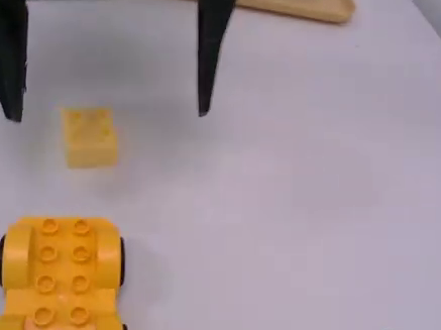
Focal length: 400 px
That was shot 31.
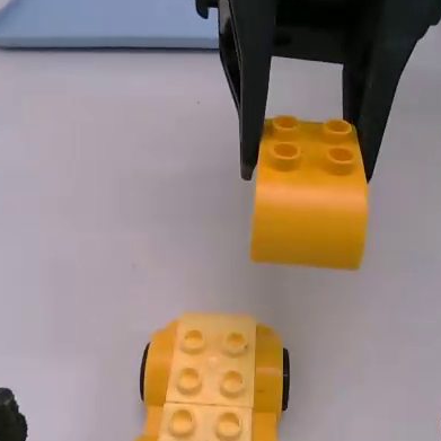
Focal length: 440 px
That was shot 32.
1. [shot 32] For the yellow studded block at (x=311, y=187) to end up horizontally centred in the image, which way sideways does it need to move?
left
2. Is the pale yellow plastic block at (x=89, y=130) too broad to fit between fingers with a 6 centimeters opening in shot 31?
no
